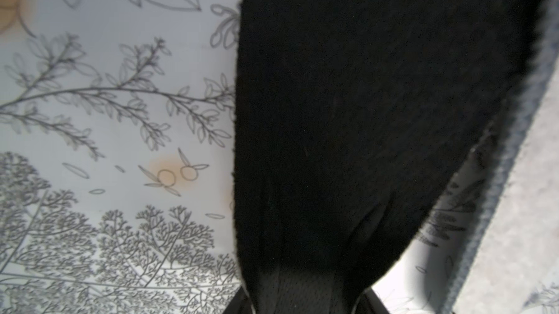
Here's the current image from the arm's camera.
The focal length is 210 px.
> Does the grey insole seen at x=532, y=175 appear on the right-hand side relative to the gripper? Reply YES or NO.
YES.
> Homework: in the wrist camera image, how far above or below the gripper axis is the grey insole seen at x=532, y=175? Give it in inches. Reply in plain English.
From the hand camera's perspective, the grey insole seen at x=532, y=175 is offset from the gripper centerline by 2.1 inches up.
> What is the depth value of the grey insole seen at x=532, y=175? Give it in inches. Reply in plain English.
The grey insole seen at x=532, y=175 lies at roughly 2.8 inches from the camera.
